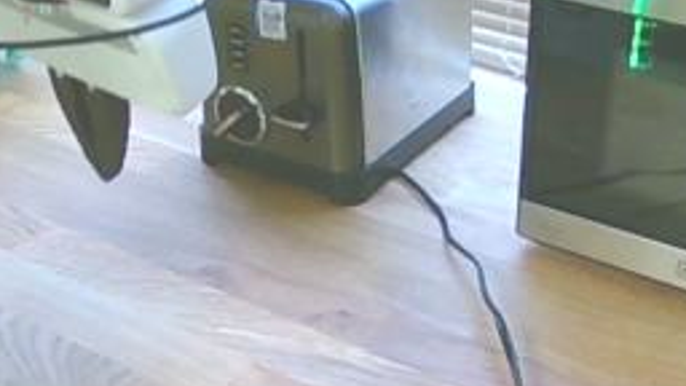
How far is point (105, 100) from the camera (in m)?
0.69
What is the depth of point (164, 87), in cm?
62.4
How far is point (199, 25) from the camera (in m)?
0.62
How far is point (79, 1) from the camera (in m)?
0.60
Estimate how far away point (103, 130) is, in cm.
70.5
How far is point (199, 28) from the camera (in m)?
0.62
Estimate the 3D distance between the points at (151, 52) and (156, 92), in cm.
3.7
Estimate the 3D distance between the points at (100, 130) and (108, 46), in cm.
9.0
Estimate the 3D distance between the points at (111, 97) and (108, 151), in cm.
4.6
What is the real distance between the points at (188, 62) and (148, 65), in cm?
2.4
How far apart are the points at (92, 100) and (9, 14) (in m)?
0.07
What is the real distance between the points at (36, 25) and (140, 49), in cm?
8.9
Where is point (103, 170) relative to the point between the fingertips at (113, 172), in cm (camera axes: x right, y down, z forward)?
-0.3, -0.2, -1.7
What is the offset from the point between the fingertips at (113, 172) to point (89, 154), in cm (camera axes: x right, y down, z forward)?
-1.1, -1.3, -2.0
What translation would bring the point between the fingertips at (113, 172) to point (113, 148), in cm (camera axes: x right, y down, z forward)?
0.8, -1.6, -2.8
